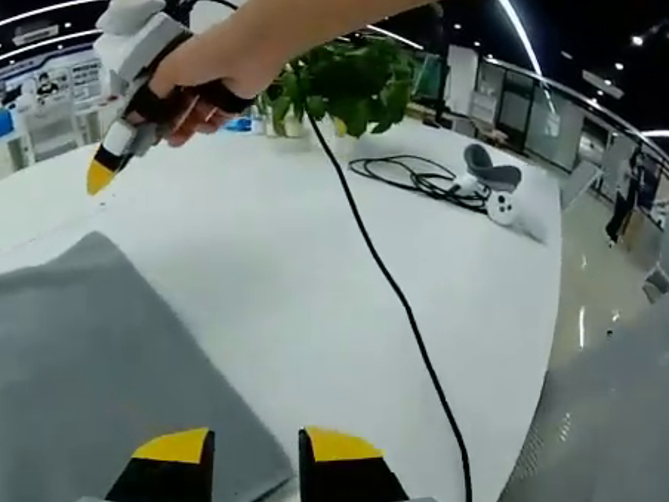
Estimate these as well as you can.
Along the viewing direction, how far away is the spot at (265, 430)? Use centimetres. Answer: That's 17.1 centimetres.
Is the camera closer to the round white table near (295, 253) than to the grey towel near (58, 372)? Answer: no
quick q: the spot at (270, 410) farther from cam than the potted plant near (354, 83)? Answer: no
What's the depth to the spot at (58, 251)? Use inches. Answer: The camera is 11.2 inches from the spot at (58, 251).
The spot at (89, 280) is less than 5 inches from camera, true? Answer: no
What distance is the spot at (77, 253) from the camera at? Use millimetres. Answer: About 284 millimetres.
